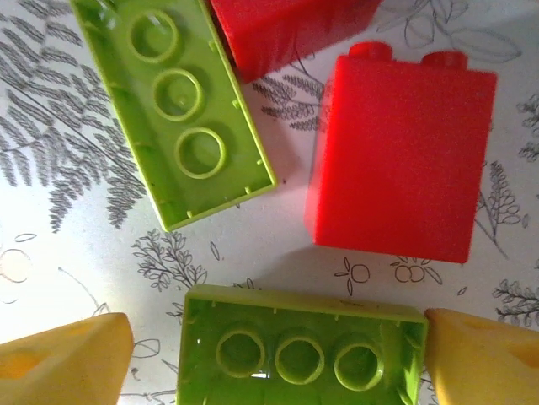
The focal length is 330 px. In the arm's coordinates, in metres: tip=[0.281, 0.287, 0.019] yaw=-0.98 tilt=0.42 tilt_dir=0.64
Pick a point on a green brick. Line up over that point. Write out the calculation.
Green brick: pixel (258, 348)
Spot straight below the gripper: (276, 327)
Offset right in the image ≈ -0.005 m
Offset up in the image ≈ -0.004 m
Image right, in the arm's axes = (cos(yaw), sin(yaw)) = (cos(-0.98), sin(-0.98)) = (0.557, -0.830)
Image up, in the arm's axes = (-sin(yaw), cos(yaw)) = (0.830, 0.557)
Move = offset right · image right + offset up · image up = -0.005 · (0.557, -0.830) + (-0.004) · (0.830, 0.557) = (-0.006, 0.002) m
Goal = tip + move = (0.281, 0.287) + (-0.006, 0.002) = (0.275, 0.289) m
Length of the move = √((-0.006)² + 0.002²) = 0.006 m
Lined up before the move (within 0.02 m)? 0.006 < 0.02, so yes
